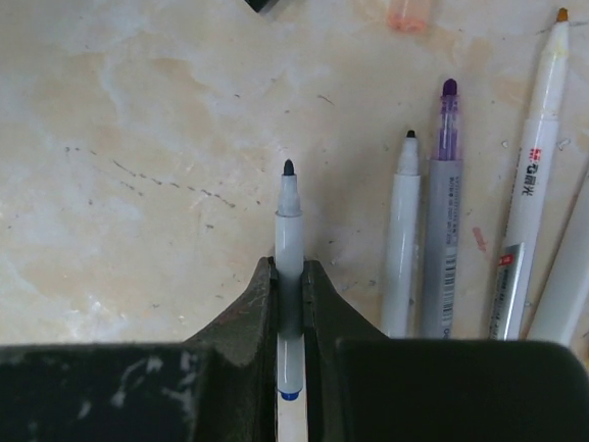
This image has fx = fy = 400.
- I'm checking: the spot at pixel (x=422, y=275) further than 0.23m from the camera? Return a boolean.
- False
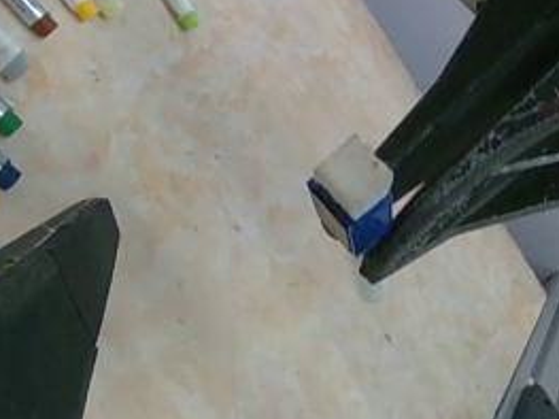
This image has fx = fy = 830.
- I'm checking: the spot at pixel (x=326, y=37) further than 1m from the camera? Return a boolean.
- False
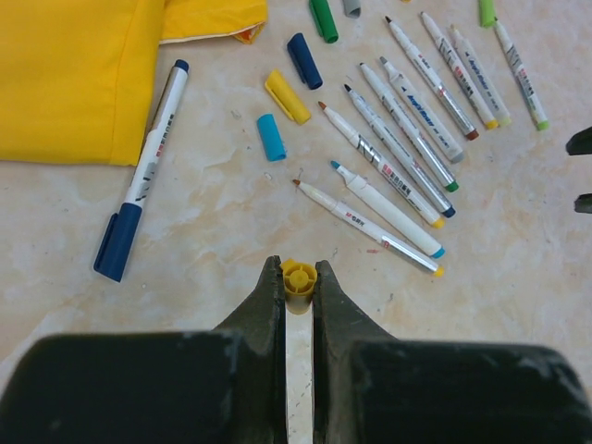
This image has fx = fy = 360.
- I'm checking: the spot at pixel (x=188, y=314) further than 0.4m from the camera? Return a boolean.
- False
